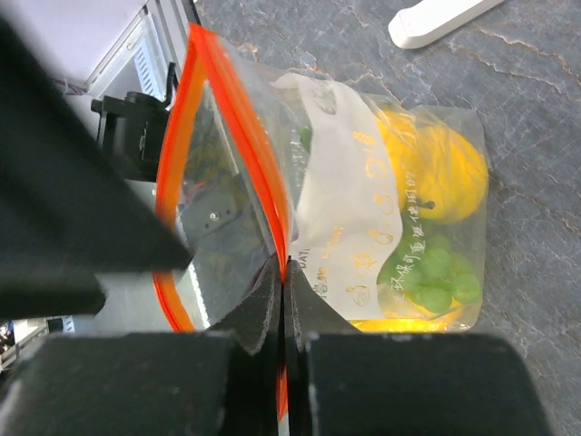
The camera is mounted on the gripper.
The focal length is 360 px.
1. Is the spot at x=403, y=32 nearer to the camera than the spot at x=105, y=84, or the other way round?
the spot at x=403, y=32
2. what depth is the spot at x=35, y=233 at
approx. 8.2 cm
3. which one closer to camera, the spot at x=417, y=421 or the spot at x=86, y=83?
the spot at x=417, y=421
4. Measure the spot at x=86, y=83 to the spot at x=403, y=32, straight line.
approx. 61.5 cm
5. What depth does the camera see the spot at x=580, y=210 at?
approx. 25.0 cm
